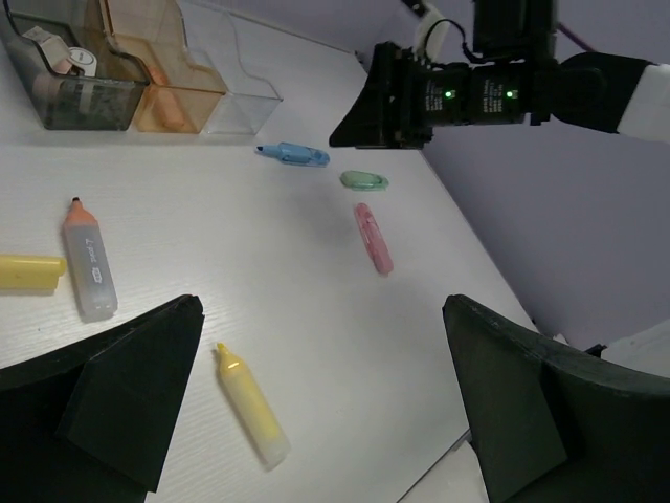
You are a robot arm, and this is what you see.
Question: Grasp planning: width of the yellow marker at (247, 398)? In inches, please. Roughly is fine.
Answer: 1in

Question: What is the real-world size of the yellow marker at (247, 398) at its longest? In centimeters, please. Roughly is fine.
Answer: 10cm

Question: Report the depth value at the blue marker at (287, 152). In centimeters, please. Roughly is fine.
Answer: 53cm

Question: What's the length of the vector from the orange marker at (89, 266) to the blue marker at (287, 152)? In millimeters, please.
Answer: 291mm

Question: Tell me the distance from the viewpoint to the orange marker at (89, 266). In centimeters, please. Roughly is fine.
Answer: 30cm

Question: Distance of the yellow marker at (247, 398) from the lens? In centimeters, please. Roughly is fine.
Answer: 32cm

